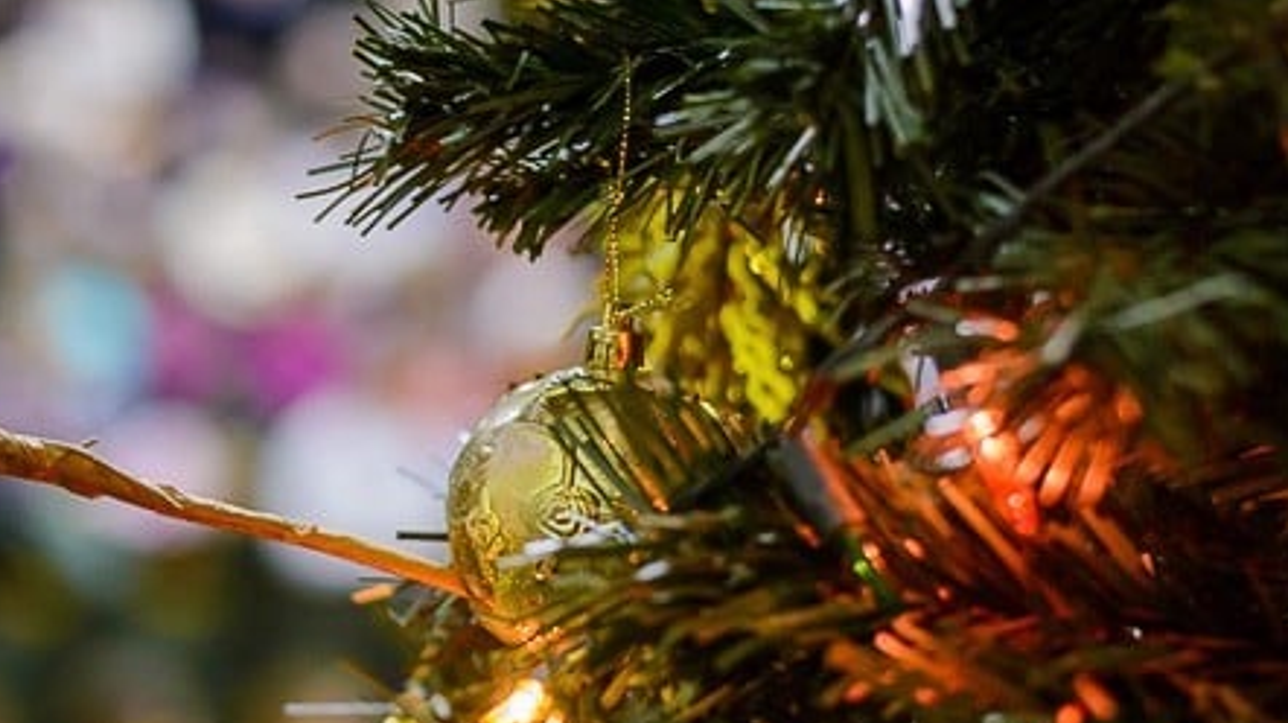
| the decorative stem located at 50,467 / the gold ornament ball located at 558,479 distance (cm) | 12 |
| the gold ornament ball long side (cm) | 6 |
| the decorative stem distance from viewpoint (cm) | 94 |
